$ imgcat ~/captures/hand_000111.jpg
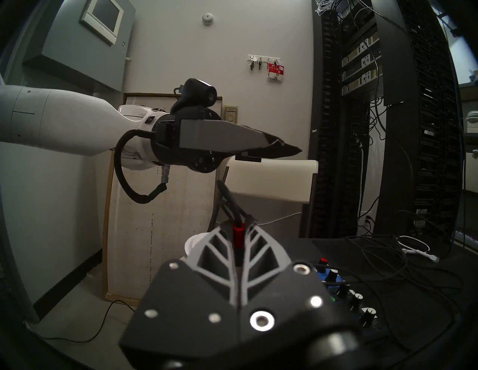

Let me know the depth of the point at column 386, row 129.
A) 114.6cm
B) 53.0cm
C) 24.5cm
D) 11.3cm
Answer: B
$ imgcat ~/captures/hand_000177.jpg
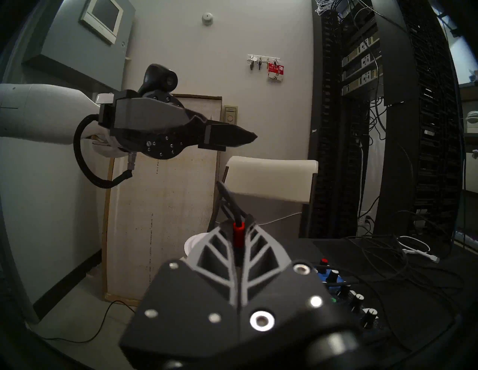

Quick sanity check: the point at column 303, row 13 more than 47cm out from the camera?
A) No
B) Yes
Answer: B
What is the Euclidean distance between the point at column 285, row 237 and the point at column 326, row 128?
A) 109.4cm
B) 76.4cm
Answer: B
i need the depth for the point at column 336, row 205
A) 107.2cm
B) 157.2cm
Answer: A
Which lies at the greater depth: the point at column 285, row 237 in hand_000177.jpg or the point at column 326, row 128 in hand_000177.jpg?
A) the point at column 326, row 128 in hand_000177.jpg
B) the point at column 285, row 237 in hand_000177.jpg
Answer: B
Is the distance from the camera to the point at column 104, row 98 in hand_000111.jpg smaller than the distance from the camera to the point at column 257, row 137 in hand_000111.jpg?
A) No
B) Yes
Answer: A
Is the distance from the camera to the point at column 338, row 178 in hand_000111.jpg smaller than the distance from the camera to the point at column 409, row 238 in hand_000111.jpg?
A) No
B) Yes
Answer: A
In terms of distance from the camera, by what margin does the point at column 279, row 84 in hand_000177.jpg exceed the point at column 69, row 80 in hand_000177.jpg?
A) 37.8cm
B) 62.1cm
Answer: A
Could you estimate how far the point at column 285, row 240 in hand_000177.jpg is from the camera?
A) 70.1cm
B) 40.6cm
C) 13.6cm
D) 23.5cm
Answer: B
